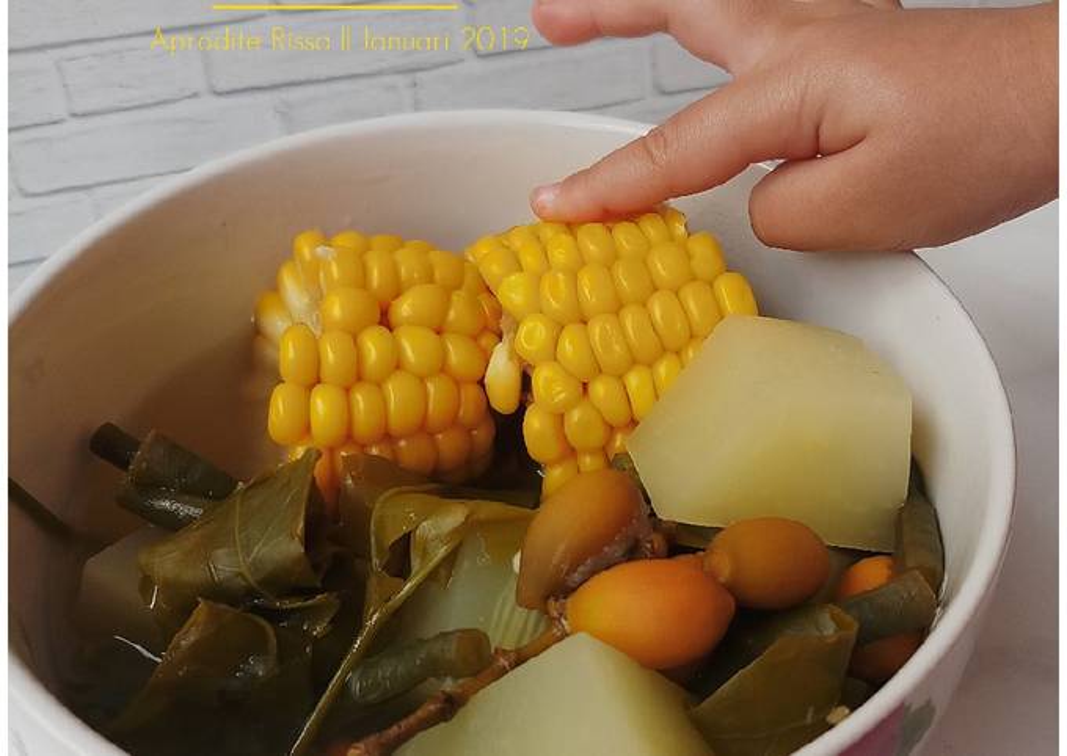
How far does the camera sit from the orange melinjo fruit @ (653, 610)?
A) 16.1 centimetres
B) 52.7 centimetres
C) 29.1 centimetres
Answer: C)
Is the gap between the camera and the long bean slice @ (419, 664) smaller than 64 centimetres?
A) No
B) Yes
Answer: B)
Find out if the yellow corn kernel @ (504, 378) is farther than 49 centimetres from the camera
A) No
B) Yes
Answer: A)
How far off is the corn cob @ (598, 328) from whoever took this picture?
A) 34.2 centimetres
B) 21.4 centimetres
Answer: A)
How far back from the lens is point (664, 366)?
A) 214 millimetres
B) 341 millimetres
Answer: B)
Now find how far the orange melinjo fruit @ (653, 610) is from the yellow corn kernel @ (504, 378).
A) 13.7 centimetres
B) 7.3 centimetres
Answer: B)
